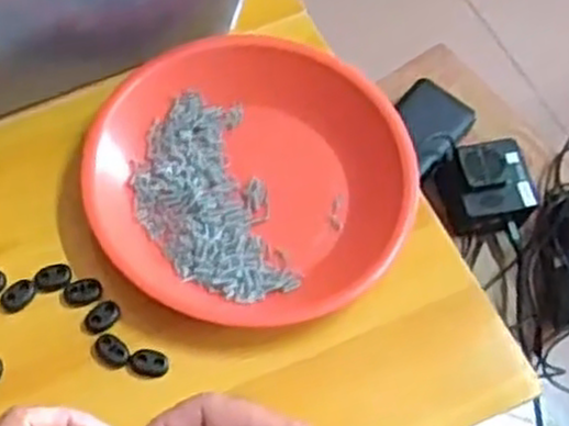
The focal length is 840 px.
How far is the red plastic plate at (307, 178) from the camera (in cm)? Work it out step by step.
Edge pixels: (78, 180), (418, 180)
Real size ~ 20.5 cm
Size in pixels = 418 - 78 = 340 px
Distance from the camera = focal length * real size / size in pixels = 840 * 20.5 / 340 = 50.6 cm
